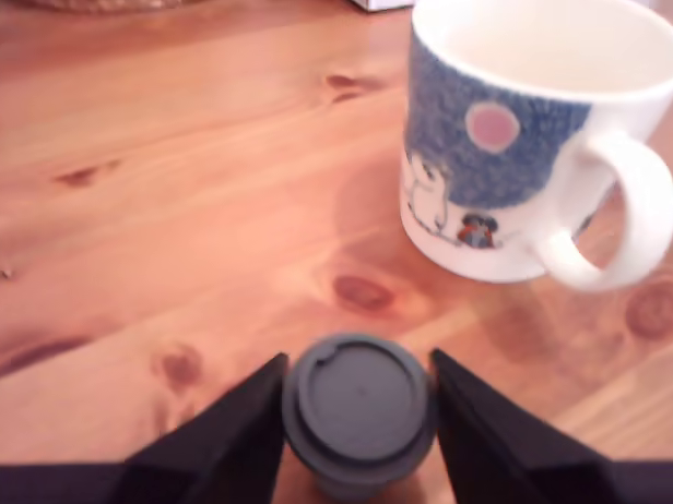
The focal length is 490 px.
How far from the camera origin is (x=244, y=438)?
0.095 m

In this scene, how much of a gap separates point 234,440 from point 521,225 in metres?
0.110

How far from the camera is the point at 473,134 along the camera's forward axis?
139mm

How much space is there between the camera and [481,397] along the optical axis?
10.1 centimetres

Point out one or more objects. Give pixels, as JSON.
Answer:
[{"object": "tabletop", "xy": [181, 211]}]

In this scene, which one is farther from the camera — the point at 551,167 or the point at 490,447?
the point at 551,167

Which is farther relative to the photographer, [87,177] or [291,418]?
[87,177]

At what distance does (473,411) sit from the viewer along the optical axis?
0.317ft

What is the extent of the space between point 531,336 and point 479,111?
3.08 inches

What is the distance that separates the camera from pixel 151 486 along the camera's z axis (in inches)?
2.51

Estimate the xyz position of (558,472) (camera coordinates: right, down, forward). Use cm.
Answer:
(3.0, 3.0, 6.6)

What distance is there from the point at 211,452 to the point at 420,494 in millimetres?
72

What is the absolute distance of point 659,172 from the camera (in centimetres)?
12.3

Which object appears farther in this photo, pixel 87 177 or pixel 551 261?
pixel 87 177

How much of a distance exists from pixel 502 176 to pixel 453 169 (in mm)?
15

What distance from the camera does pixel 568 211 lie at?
5.93 inches

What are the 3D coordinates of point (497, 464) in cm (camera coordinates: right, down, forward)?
(2.8, 3.7, 8.6)

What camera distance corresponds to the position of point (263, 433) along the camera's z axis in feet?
0.349
